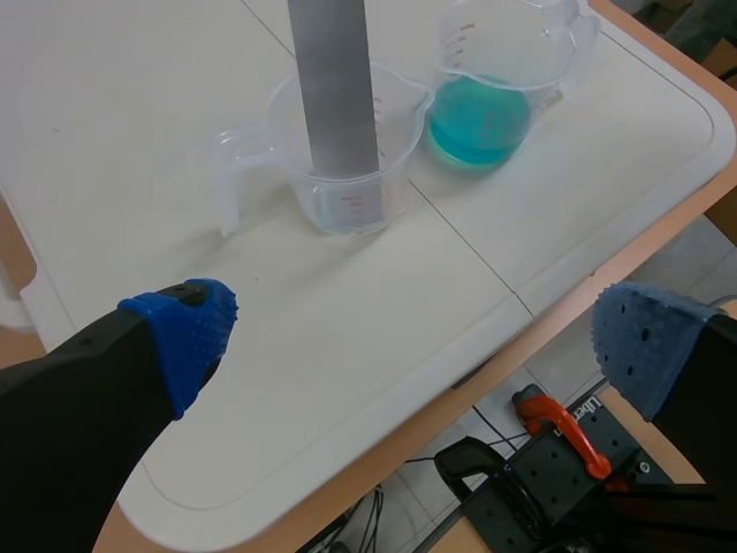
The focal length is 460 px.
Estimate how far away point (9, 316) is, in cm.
30.5
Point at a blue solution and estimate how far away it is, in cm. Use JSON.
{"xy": [479, 121], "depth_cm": 31.8}
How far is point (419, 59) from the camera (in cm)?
39.4
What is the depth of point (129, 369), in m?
0.078
